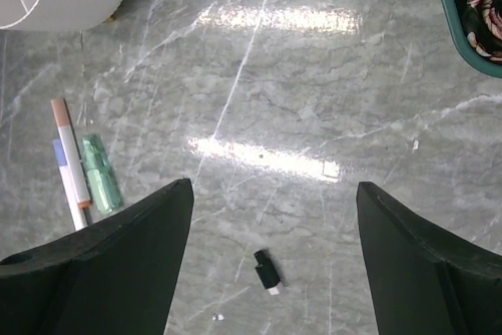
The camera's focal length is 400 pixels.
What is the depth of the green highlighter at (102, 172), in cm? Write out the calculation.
Physical span ≈ 2.6 cm
Edges: (88, 177), (111, 169)
Span in pixels = √((111 - 88)² + (177 - 169)²) = 24 px
Distance = focal length × physical span / span in pixels = 400 × 2.6 / 24 = 43.3 cm
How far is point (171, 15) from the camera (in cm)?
35.3
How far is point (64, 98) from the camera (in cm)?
42.8
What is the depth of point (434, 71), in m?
0.277
